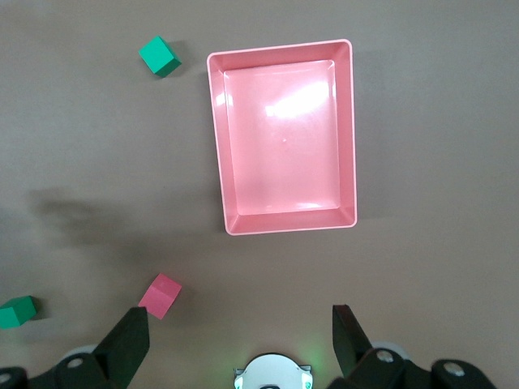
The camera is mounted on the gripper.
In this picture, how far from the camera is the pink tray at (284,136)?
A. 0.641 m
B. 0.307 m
A.
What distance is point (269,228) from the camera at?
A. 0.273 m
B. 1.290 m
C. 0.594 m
C.
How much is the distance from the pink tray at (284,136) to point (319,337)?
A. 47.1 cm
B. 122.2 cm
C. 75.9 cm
A.
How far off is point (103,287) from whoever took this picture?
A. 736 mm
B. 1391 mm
A.
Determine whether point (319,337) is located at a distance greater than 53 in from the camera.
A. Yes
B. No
B.
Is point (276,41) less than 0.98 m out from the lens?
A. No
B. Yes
B.
